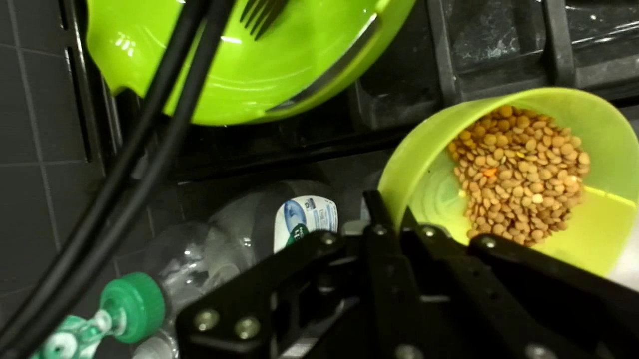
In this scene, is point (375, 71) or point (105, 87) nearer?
point (375, 71)

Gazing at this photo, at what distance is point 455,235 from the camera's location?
8.08 inches

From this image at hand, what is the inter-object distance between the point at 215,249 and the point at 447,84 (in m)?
0.166

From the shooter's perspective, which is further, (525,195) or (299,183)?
(299,183)

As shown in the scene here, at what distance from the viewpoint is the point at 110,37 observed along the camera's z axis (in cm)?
22.0

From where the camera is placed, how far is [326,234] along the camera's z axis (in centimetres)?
12.1

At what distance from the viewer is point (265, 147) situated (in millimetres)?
286

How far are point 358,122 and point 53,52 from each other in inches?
11.95

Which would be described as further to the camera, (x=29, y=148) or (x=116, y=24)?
(x=29, y=148)

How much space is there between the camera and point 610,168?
172 millimetres

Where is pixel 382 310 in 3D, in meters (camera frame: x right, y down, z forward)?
(0.014, 0.029, 0.081)

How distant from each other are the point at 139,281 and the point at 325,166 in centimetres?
22.7

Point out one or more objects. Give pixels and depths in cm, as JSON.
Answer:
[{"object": "lentils", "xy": [522, 180], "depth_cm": 19.2}, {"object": "small bowl", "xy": [601, 140], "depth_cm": 16.8}]

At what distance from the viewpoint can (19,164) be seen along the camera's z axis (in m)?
0.308

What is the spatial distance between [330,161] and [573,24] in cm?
22.1

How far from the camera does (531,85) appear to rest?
21.3 cm

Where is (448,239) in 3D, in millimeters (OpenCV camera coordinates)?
(44, 21, 125)

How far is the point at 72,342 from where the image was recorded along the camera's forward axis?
0.552 feet
